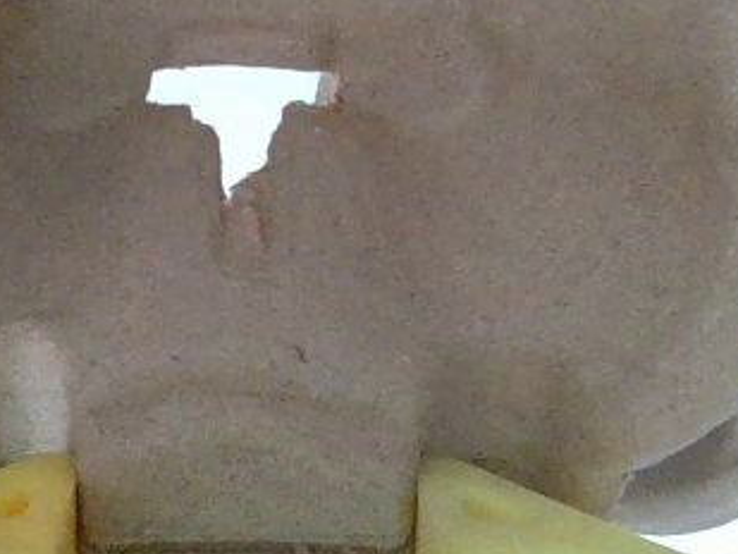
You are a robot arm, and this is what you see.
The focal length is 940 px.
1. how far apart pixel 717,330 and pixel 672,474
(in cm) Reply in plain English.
Around 10.2 centimeters, point to point.
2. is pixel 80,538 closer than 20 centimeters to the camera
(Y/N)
Y.
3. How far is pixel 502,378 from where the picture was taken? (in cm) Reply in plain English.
It's 8.8 centimeters away.
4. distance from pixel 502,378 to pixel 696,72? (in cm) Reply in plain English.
I'd say 3.1 centimeters.
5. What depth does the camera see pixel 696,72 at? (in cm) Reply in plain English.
Its depth is about 8.0 centimeters.
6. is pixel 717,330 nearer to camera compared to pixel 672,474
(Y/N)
Y.
